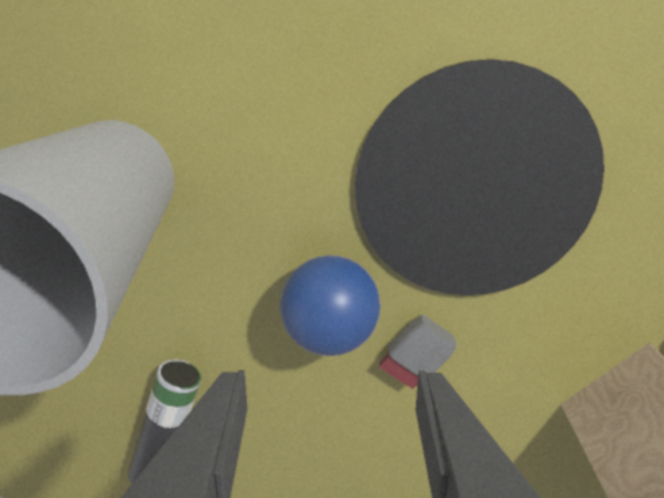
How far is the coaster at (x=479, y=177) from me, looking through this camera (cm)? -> Looks like 24.2 centimeters.
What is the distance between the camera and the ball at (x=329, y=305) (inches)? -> Maybe 9.0 inches.
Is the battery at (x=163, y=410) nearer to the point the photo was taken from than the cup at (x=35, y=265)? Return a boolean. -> false
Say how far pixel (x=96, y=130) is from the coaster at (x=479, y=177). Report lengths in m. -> My estimate is 0.152 meters.
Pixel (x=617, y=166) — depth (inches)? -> Maybe 9.6 inches.
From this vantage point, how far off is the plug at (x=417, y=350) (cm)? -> Depth: 26.9 centimeters.
